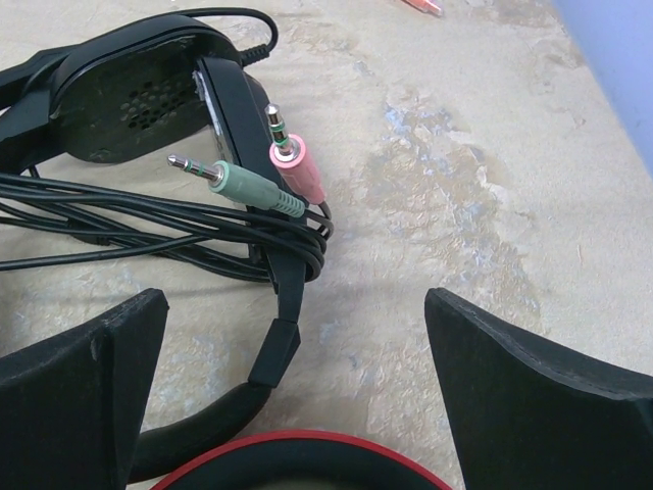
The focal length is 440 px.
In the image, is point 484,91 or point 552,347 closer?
point 552,347

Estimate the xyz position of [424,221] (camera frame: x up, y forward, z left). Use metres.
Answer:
(0.013, 0.242, -0.052)

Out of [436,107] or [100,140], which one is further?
[436,107]

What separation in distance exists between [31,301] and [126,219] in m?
0.06

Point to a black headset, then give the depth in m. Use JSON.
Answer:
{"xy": [113, 112], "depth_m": 0.190}

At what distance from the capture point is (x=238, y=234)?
6.33 inches

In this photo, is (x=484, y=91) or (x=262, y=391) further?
(x=484, y=91)

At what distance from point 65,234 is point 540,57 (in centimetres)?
32.5

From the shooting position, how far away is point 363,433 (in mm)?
187

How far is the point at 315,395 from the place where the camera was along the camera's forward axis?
191 mm

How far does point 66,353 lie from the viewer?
85 millimetres

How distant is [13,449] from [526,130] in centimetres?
30.1

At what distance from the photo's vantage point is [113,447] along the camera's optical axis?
0.10 metres

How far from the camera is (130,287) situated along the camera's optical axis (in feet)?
0.65

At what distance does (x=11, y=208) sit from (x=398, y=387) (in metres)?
0.19

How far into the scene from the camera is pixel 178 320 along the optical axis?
196mm

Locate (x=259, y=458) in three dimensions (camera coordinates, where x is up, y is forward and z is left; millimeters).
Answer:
(-70, 143, 22)

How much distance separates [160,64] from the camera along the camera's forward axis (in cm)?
18.2
